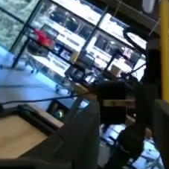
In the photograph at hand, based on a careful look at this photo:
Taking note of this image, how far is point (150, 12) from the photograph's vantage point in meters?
4.586

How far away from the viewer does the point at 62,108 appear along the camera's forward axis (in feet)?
8.962

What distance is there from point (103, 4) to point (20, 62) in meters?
2.067

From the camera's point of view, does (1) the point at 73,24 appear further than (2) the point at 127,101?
Yes

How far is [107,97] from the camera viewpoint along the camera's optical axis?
1.124ft

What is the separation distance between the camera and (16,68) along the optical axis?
5126 mm

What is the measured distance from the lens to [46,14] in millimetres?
4923

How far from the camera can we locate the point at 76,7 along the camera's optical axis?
15.814 feet

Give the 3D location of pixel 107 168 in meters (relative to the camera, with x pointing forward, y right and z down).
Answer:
(0.763, 0.074, 0.261)

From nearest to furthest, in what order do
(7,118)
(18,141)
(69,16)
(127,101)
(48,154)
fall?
(48,154)
(127,101)
(18,141)
(7,118)
(69,16)

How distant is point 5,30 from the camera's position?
16.634 feet

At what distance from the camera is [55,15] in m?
4.891

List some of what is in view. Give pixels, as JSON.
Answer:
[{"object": "yellow pencil", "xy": [164, 45]}]

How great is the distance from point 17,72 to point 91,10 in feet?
6.462

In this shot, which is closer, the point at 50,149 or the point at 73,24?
the point at 50,149

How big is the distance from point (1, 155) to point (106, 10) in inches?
177.12

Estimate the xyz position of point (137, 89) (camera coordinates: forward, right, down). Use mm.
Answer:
(313, 70, 7)

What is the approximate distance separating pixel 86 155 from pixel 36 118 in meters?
0.794
